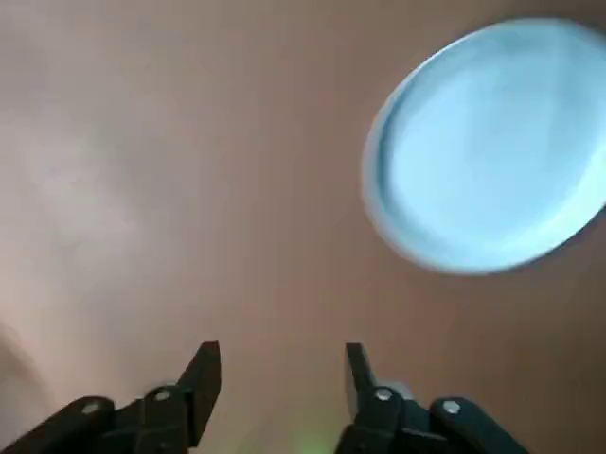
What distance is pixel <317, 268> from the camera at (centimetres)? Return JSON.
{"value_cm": 34.5}
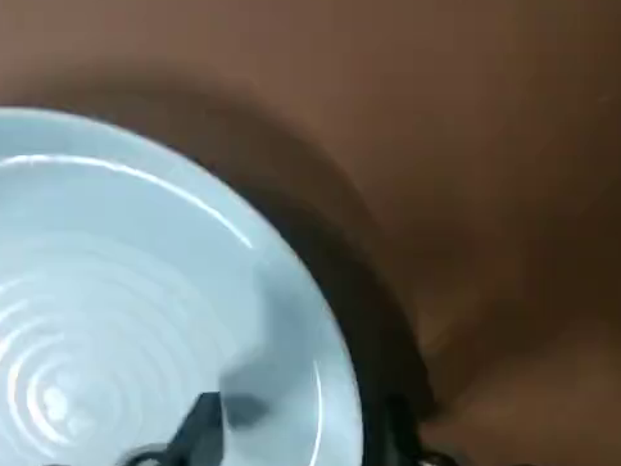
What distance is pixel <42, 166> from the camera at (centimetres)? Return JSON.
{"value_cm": 14.8}
